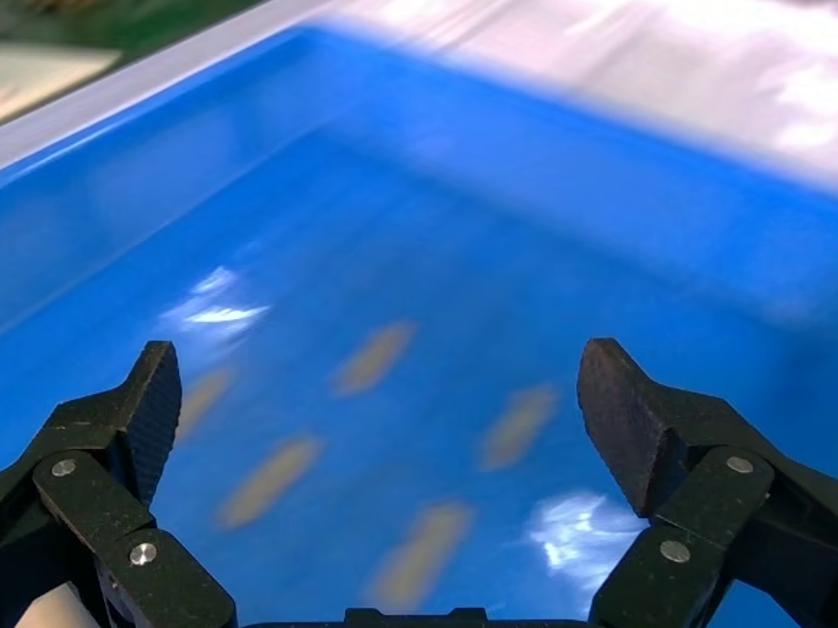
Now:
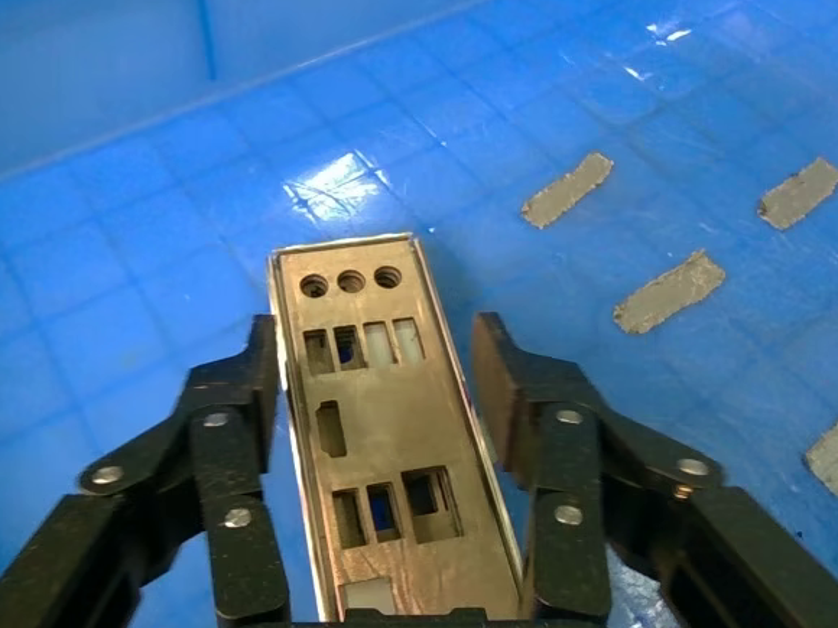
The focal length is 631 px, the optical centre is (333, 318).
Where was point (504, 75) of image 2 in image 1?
[120, 307]
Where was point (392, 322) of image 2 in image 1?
out of view
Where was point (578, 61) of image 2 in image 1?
[183, 277]
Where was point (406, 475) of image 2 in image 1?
out of view
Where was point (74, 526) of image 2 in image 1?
on the gripper
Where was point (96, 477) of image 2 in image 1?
on the gripper
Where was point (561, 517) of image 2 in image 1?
on the gripper
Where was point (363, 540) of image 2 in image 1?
out of view
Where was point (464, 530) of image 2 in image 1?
out of view
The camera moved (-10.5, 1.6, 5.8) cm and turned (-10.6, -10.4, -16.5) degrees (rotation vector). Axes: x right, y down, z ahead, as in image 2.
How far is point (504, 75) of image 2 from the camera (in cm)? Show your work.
Match in image 1: (120, 307)
Lens distortion: small
With the camera's turn undone = (120, 307) rotated by (10.6, 10.4, 16.5) degrees = (264, 149)
Parallax in x = 264 - 504 = -240 px
Pixels from centre = 264 - 333 = -69 px
Depth = (focal length * move right - pixels from centre * move ahead) / parallax = (631 * (-10.5) - (-69) * 5.8) / (-240) = (-6625.5 - (-400.2)) / (-240) = -6225.3 / (-240) = 25.9 cm
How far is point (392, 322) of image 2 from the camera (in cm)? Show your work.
Match in image 1: out of view, so can't triangulate
Depth: about 17.5 cm
